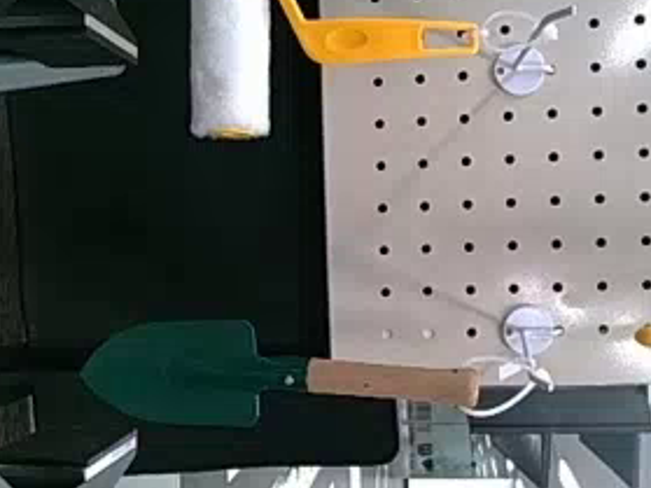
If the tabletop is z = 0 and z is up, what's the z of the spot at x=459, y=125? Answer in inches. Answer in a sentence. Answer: It's 1.0 inches up.
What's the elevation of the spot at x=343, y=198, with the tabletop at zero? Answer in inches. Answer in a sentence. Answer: It's 0.9 inches up.
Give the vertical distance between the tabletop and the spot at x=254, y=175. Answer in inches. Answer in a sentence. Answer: Its height is 0.0 inches.
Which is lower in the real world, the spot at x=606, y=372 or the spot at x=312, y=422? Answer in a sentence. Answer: It's the spot at x=312, y=422.
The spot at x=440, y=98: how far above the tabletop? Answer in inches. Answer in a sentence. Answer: It's 1.0 inches up.
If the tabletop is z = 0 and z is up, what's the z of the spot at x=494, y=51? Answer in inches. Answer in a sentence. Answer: It's 1.0 inches up.
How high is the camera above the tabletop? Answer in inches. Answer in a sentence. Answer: It's 14.6 inches up.
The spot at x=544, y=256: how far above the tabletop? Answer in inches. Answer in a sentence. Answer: Its height is 1.1 inches.
